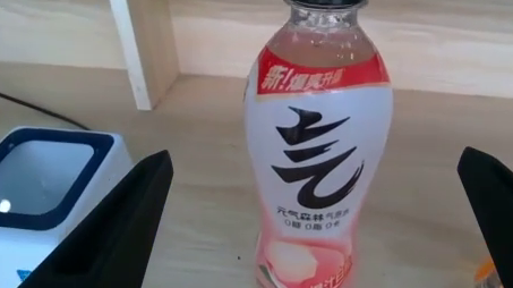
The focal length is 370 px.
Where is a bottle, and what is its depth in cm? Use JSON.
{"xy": [318, 93], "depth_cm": 13.6}
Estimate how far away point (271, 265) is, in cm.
20.8
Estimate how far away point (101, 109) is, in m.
0.438
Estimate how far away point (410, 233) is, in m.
0.301
